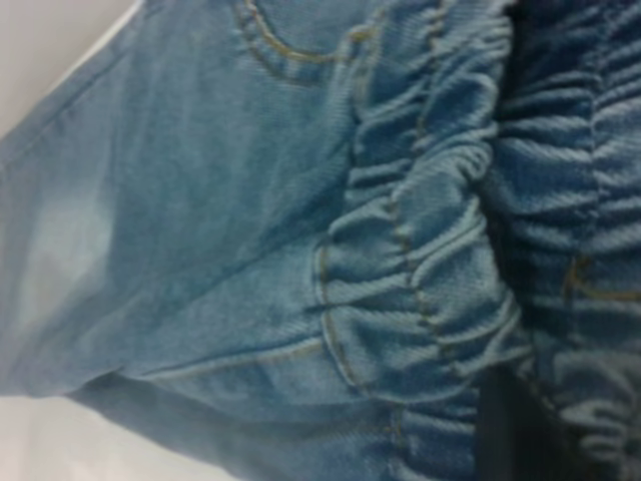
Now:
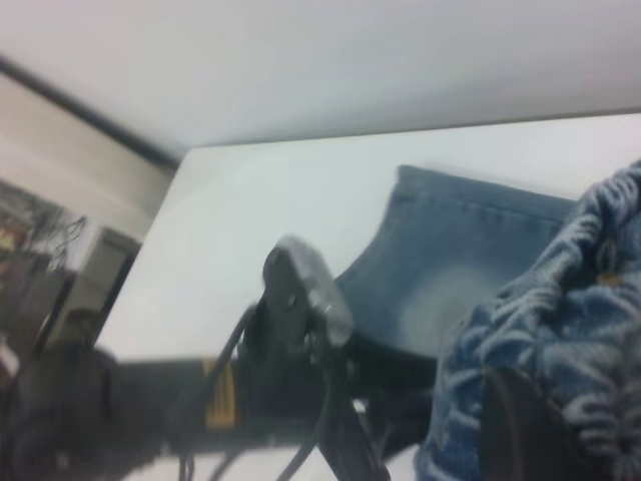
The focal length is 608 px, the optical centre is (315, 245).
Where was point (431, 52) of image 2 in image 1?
out of view
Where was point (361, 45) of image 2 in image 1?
out of view
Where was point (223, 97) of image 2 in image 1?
out of view
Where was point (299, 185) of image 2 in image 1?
out of view
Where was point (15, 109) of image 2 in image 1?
out of view
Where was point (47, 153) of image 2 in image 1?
out of view
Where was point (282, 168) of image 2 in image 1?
out of view
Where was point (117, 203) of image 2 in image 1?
out of view
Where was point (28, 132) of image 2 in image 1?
out of view
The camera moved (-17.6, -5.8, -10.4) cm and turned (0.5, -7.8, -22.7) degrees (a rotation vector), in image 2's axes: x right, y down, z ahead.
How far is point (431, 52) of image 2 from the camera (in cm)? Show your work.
In image 1: out of view, so can't triangulate
Depth by eye ≈ 54.1 cm
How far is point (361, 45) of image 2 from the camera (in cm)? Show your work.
In image 1: out of view, so can't triangulate
Depth by eye ≈ 57.3 cm
